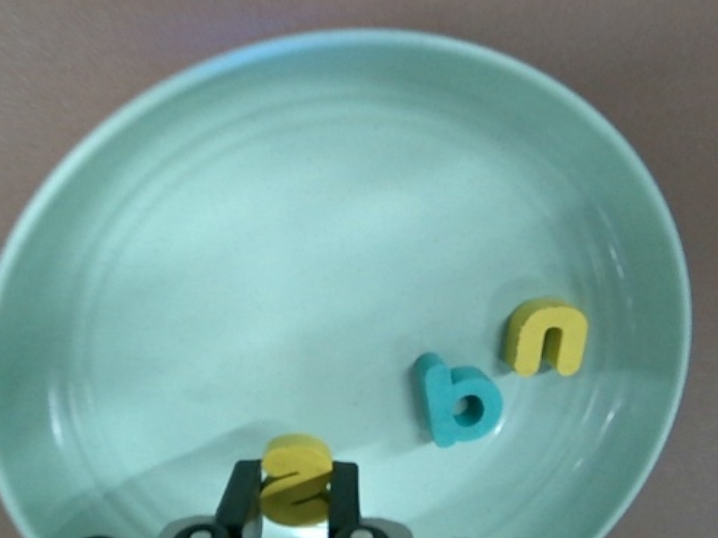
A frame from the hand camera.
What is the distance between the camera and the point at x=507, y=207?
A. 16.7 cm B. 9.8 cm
A

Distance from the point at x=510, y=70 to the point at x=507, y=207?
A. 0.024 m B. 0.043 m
B

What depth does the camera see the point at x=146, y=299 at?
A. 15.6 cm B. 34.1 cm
A

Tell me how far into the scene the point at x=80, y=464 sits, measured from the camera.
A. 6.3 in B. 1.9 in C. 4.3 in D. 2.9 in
A

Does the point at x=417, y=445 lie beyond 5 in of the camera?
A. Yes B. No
A

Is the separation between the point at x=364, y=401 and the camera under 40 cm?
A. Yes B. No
A

